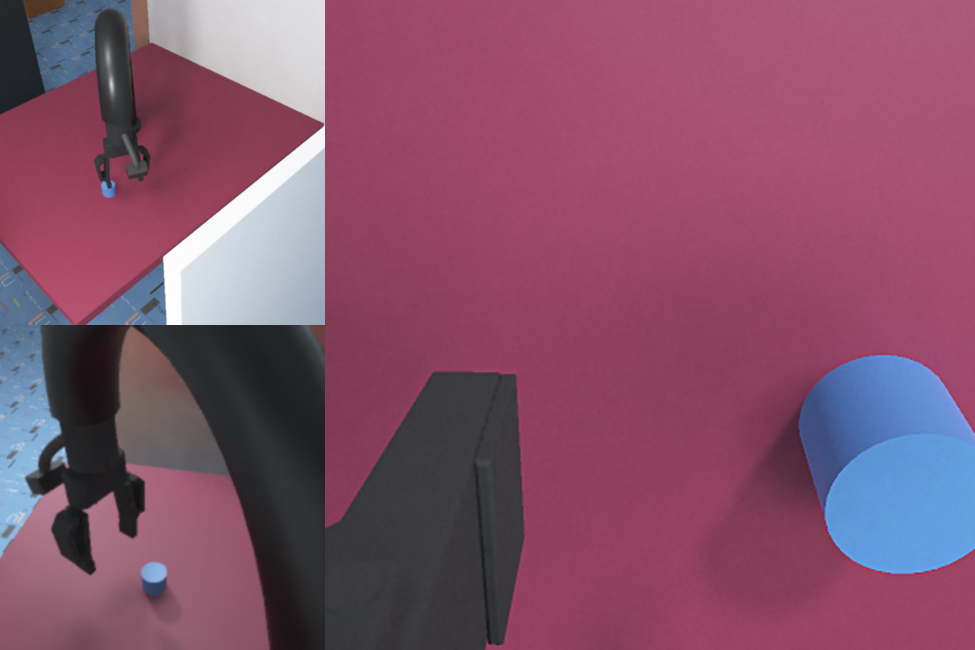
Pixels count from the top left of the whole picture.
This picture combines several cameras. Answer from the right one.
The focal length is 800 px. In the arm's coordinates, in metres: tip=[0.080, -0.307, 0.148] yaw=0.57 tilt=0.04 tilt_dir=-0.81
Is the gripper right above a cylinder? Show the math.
Cylinder: pixel (898, 465)
Where the gripper would land: (728, 235)
Gap right in the image ≈ 0.031 m
Gap up in the image ≈ -0.035 m
Image right, in the arm's axes = (cos(yaw), sin(yaw)) = (cos(0.57), sin(0.57)) = (0.842, 0.540)
Image up, in the arm's axes = (-sin(yaw), cos(yaw)) = (-0.540, 0.842)
Move = gap right × image right + gap up × image up = 0.031 × (0.842, 0.540) + (-0.035) × (-0.540, 0.842) = (0.045, -0.013) m
New position = tip + move = (0.080, -0.307) + (0.045, -0.013) = (0.125, -0.320) m
Length of the move = √(0.045² + (-0.013)²) = 0.047 m
Lined up (within 0.02 m)? 0.047 ≥ 0.02, so no
